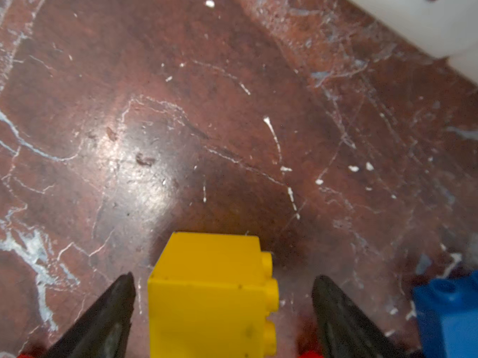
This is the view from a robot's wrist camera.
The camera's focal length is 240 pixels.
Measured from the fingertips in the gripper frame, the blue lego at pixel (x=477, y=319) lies 9.5 cm right, 0.4 cm down and 1.1 cm back.
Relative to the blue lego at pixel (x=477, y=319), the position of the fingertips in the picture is higher.
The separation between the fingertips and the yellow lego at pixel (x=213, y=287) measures 2.1 cm.
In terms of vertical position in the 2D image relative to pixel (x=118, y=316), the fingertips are further up.
